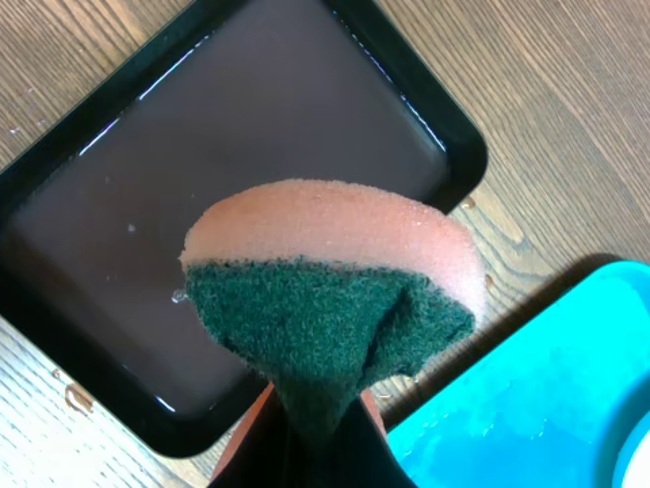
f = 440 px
Q: How far does the spot at (118,60) lie from the point of view of this shot in mm?
A: I'd say 266 mm.
Q: So how far is the spot at (528,113) from the spot at (401,273) in mm?
A: Approximately 308 mm.
Q: Please tell me whether the spot at (401,273) or the spot at (528,113) is farther from the camera.
A: That would be the spot at (528,113).
Q: Can you tell if the spot at (274,448) is closer to the camera than the spot at (409,164)?
A: Yes
Q: Tell me if the spot at (527,465) is nearer to the camera than 500 mm.
A: Yes
Q: how far the spot at (435,129) from the spot at (409,164)
Give it in mm.
A: Around 29 mm.
Q: does the camera sit more than 200 mm from the spot at (435,129)
A: Yes
